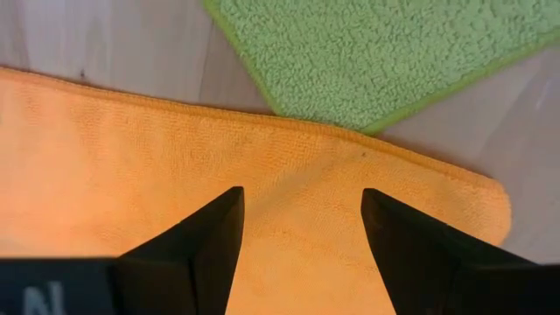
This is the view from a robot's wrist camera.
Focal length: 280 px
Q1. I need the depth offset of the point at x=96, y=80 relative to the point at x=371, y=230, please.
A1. Roughly 4.9 centimeters farther from the camera.

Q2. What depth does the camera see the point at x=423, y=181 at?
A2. Its depth is about 14.2 centimeters.

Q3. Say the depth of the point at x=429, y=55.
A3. Maybe 12.0 centimeters.

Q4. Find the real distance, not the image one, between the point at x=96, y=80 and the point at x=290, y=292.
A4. I'd say 17.5 centimeters.

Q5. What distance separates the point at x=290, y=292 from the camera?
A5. Looks like 19.5 centimeters.

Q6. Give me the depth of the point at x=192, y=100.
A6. Its depth is about 14.4 centimeters.

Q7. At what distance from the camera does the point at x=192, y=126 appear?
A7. About 14.9 centimeters from the camera.

